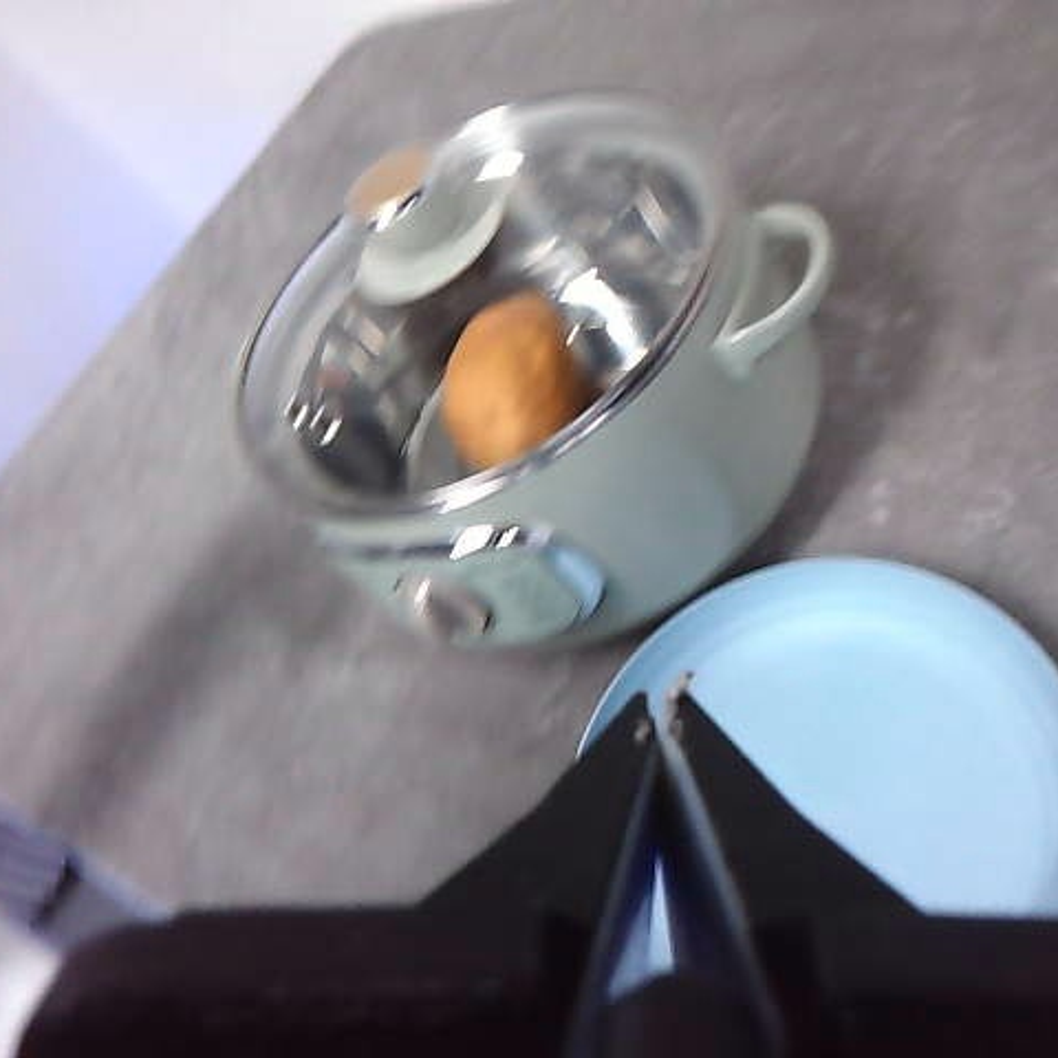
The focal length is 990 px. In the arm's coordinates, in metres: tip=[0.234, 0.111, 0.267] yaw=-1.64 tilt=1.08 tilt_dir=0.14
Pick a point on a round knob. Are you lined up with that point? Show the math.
Round knob: at (450, 611)
Spot straight below the gripper: below the image
Gap right in the image ≈ -0.156 m
Gap up in the image ≈ 0.159 m
Image right, in the arm's axes = (cos(yaw), sin(yaw)) = (cos(-1.64), sin(-1.64)) = (-0.069, -0.998)
Image up, in the arm's axes = (-sin(yaw), cos(yaw)) = (0.998, -0.069)
Move = gap right × image right + gap up × image up = -0.156 × (-0.069, -0.998) + 0.159 × (0.998, -0.069) = (0.169, 0.145) m
New position = tip + move = (0.234, 0.111) + (0.169, 0.145) = (0.403, 0.256) m
Length of the move = √(0.169² + 0.145²) = 0.223 m
Lined up (within 0.02 m)? 0.223 ≥ 0.02, so no
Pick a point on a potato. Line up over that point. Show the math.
Potato: at (514, 384)
Spot straight below the gripper: below the image
Gap right in the image ≈ -0.127 m
Gap up in the image ≈ 0.257 m
Image right, in the arm's axes = (cos(yaw), sin(yaw)) = (cos(-1.64), sin(-1.64)) = (-0.069, -0.998)
Image up, in the arm's axes = (-sin(yaw), cos(yaw)) = (0.998, -0.069)
Move = gap right × image right + gap up × image up = -0.127 × (-0.069, -0.998) + 0.257 × (0.998, -0.069) = (0.265, 0.109) m
New position = tip + move = (0.234, 0.111) + (0.265, 0.109) = (0.499, 0.220) m
Length of the move = √(0.265² + 0.109²) = 0.287 m
Already lined up (within 0.02 m)? 0.287 ≥ 0.02, so no
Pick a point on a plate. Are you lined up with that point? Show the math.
Plate: at (900, 710)
Spot straight below the gripper: below the image
Gap right in the image ≈ 0.007 m
Gap up in the image ≈ 0.123 m
Image right, in the arm's axes = (cos(yaw), sin(yaw)) = (cos(-1.64), sin(-1.64)) = (-0.069, -0.998)
Image up, in the arm's axes = (-sin(yaw), cos(yaw)) = (0.998, -0.069)
Move = gap right × image right + gap up × image up = 0.007 × (-0.069, -0.998) + 0.123 × (0.998, -0.069) = (0.122, -0.015) m
New position = tip + move = (0.234, 0.111) + (0.122, -0.015) = (0.356, 0.096) m
Length of the move = √(0.122² + (-0.015)²) = 0.123 m
Lined up (within 0.02 m)? 0.123 ≥ 0.02, so no
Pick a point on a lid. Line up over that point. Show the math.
Lid: at (583, 199)
Spot straight below the gripper: below the image
Gap right in the image ≈ -0.094 m
Gap up in the image ≈ 0.359 m
Image right, in the arm's axes = (cos(yaw), sin(yaw)) = (cos(-1.64), sin(-1.64)) = (-0.069, -0.998)
Image up, in the arm's axes = (-sin(yaw), cos(yaw)) = (0.998, -0.069)
Move = gap right × image right + gap up × image up = -0.094 × (-0.069, -0.998) + 0.359 × (0.998, -0.069) = (0.365, 0.069) m
New position = tip + move = (0.234, 0.111) + (0.365, 0.069) = (0.599, 0.180) m
Length of the move = √(0.365² + 0.069²) = 0.371 m
Already lined up (within 0.02 m)? 0.371 ≥ 0.02, so no
